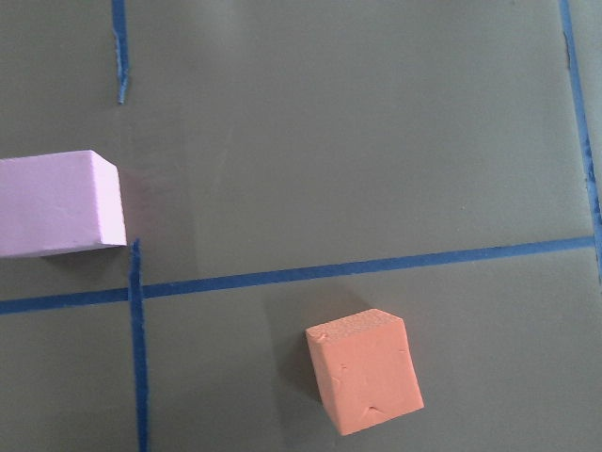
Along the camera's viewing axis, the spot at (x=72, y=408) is 0.314 meters out.
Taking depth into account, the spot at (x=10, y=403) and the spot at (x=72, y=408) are 0.042 meters apart.
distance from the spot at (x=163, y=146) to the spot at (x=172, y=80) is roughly 0.053 meters
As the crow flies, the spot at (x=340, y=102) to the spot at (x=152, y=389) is 0.268 meters.
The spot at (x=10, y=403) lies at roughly 0.308 meters from the camera.
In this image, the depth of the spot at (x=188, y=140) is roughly 0.340 meters.
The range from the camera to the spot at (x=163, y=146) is 0.336 meters.
